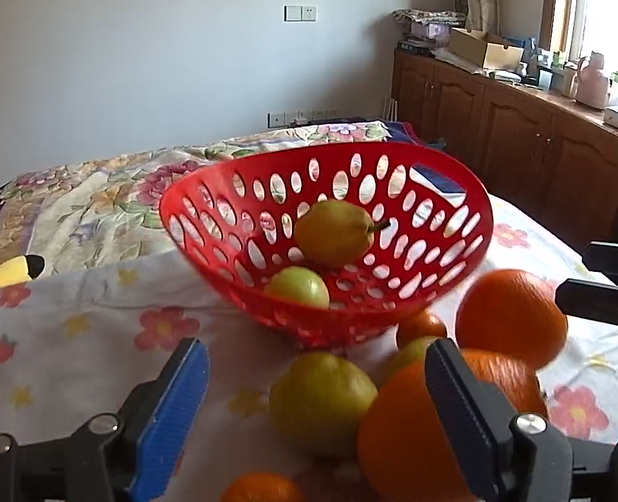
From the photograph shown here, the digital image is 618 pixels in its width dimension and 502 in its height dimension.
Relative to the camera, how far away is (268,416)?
0.787 feet

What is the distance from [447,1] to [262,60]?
121.3cm

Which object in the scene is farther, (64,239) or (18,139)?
(18,139)

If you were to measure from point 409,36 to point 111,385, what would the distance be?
7.441ft

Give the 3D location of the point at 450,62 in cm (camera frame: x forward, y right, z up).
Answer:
(165.6, 67.6, 90.6)

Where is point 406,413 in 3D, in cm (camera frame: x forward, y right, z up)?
(15.0, 4.0, -6.7)

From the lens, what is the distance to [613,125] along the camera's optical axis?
103.6 cm

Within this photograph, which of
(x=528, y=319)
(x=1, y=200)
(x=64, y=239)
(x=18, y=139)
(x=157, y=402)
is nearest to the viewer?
(x=157, y=402)

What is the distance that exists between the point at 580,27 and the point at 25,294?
2243 millimetres

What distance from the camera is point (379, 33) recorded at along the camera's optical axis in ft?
6.467

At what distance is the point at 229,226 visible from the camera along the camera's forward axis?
0.337 m

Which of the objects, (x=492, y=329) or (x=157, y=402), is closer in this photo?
(x=157, y=402)

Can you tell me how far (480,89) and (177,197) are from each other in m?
1.652

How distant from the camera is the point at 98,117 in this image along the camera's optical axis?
1723 mm

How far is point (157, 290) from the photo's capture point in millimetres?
335

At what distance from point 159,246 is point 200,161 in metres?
0.440

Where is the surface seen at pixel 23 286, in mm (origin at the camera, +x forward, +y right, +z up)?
(325, -291, -38)

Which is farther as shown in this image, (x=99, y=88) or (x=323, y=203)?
(x=99, y=88)

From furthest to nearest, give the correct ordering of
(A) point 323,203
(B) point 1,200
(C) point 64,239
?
(B) point 1,200
(C) point 64,239
(A) point 323,203

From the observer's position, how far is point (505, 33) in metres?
1.679

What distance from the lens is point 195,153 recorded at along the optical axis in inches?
48.52

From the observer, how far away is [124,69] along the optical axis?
1.642 meters

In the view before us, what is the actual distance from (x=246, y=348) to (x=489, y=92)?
1.643 m
